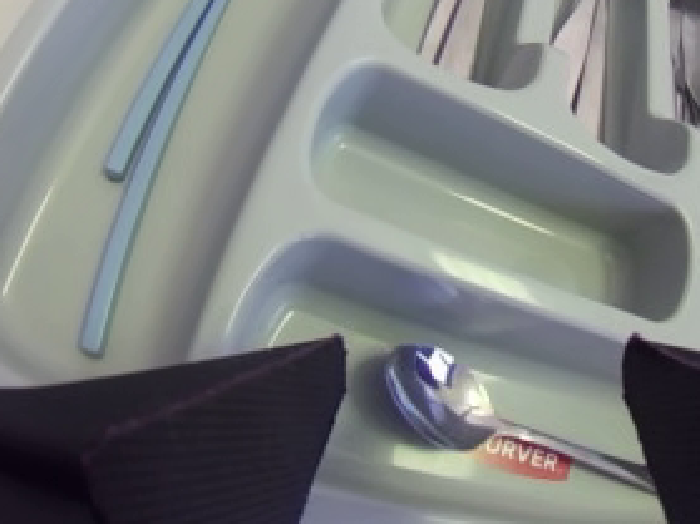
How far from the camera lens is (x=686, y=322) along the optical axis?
0.157m

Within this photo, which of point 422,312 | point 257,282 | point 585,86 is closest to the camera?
point 257,282

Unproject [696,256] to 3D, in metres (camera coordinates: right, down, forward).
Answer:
(0.112, 0.000, 0.163)

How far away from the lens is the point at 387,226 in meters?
0.141

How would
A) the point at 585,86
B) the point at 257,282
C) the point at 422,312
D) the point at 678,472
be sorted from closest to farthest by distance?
the point at 678,472 → the point at 257,282 → the point at 422,312 → the point at 585,86

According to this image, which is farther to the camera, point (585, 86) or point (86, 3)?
point (585, 86)

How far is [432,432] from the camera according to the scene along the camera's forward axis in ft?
0.488

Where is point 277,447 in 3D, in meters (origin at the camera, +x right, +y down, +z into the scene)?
(-0.013, 0.029, 0.088)

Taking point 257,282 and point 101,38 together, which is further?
point 101,38

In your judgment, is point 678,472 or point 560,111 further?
point 560,111

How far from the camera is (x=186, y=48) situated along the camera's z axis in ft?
0.595

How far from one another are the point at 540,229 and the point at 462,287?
59 mm

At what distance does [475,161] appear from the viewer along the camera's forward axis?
175 mm

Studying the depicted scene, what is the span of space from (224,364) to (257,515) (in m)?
0.024

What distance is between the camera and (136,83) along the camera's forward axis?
0.176 m

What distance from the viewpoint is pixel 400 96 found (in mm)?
158

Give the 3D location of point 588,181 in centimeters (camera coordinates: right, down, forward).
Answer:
(7.5, -2.5, 16.9)

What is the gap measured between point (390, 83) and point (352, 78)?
12 millimetres

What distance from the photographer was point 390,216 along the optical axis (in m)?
0.178

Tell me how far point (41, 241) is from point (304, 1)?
0.130 m

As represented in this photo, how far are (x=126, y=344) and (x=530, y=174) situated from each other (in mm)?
134

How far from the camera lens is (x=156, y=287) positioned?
0.161m

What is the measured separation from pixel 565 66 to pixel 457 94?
4.4cm
